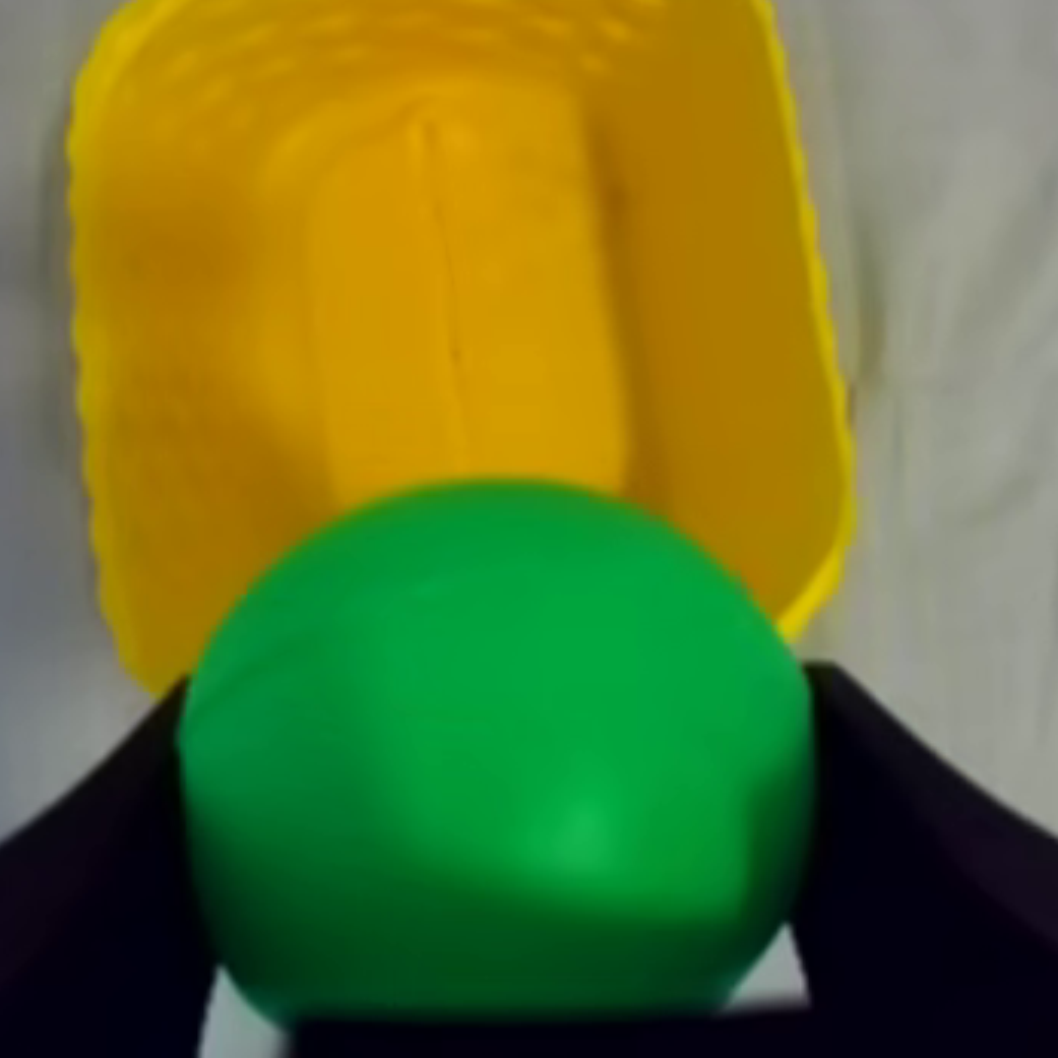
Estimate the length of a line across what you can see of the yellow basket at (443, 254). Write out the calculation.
Physical size ≈ 18.8 cm
Opposite edges: (78, 312), (813, 248)
Apparent size = sqrt((813 - 78)^2 + (312 - 248)^2) = 738 px
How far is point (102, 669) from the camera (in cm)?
39.8
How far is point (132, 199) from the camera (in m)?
0.317
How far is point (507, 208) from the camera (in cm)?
39.4
